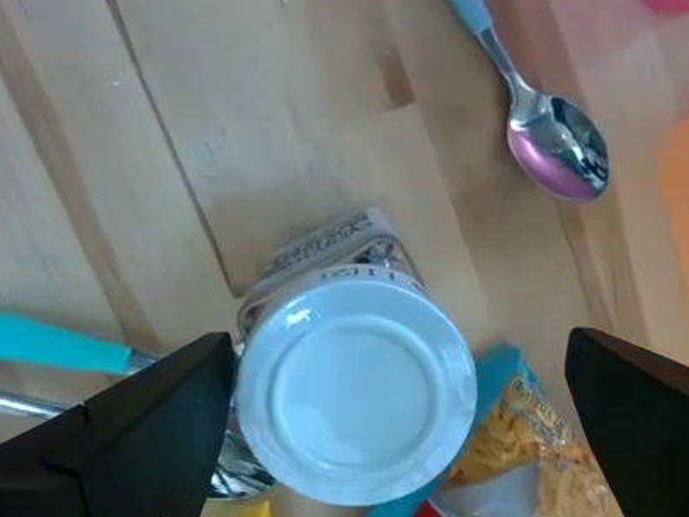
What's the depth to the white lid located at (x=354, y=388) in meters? 0.100 m
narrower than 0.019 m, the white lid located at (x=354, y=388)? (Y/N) N
